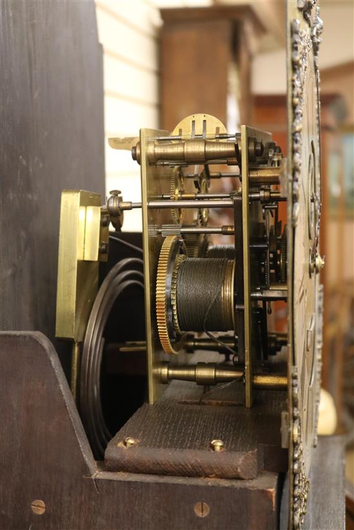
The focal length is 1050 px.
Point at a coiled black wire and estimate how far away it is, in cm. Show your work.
Pixel: (96, 350)
Edges: (94, 456), (121, 259)
Size in the image = √((121 - 94)² + (456 - 259)²) = 199 px
True size ≈ 13.7 cm
Distance from the camera = focal length × true size / size in the image = 1050 × 13.7 / 199 = 72.3 cm
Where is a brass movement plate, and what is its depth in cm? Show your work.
Pixel: (248, 231)
Edges: (248, 406), (250, 127)
Size in the image = √((250 - 248)² + (406 - 127)²) = 279 px
True size ≈ 18.0 cm
Distance from the camera = focal length × true size / size in the image = 1050 × 18.0 / 279 = 67.7 cm
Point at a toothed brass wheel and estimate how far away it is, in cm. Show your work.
Pixel: (168, 292)
Edges: (166, 353), (170, 236)
Size in the image = √((170 - 166)² + (353 - 236)²) = 117 px
True size ≈ 7.7 cm
Distance from the camera = focal length × true size / size in the image = 1050 × 7.7 / 117 = 69.1 cm
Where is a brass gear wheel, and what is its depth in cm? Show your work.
Pixel: (163, 293)
Edges: (165, 351), (167, 236)
Size in the image = √((167 - 165)² + (351 - 236)²) = 115 px
True size ≈ 7.6 cm
Distance from the camera = focal length × true size / size in the image = 1050 × 7.6 / 115 = 69.4 cm
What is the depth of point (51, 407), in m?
0.644
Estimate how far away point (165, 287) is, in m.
0.689
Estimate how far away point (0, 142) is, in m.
0.697
